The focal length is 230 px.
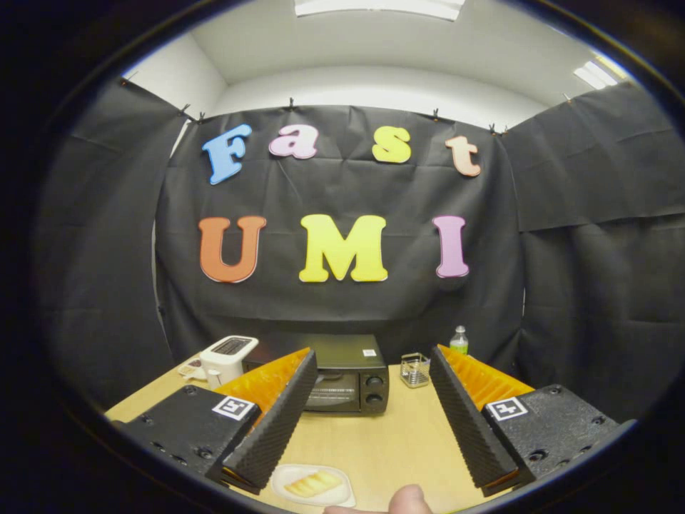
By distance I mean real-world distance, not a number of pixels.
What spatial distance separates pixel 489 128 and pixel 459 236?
0.922 meters

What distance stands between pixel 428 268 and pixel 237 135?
3.994 feet

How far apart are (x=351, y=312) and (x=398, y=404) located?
1.454 feet

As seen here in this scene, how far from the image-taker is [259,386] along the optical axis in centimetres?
9.3

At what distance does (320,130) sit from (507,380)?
1260 mm

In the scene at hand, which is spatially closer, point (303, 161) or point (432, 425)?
point (432, 425)

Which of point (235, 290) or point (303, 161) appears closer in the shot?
point (235, 290)

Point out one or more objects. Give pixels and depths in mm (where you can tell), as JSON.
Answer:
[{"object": "bottle", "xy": [459, 341], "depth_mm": 597}, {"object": "wooden table", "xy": [378, 442]}, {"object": "white toaster", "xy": [228, 357], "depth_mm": 507}, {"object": "small white plate", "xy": [285, 487]}, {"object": "oven", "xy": [342, 375], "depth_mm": 436}, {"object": "food", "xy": [314, 484]}]

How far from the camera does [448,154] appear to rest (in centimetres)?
100.2

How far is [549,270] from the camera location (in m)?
0.727

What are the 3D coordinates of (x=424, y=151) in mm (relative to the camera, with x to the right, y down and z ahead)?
(387, -616, 1013)

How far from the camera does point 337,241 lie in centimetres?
94.2

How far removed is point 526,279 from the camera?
0.859 meters

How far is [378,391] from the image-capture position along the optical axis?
41.7 centimetres

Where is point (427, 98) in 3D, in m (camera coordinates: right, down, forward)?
(0.474, -1.161, 1.063)

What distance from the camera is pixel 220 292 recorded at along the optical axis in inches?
34.14

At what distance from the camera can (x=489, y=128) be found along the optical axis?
1.018m

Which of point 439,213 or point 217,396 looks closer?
point 217,396
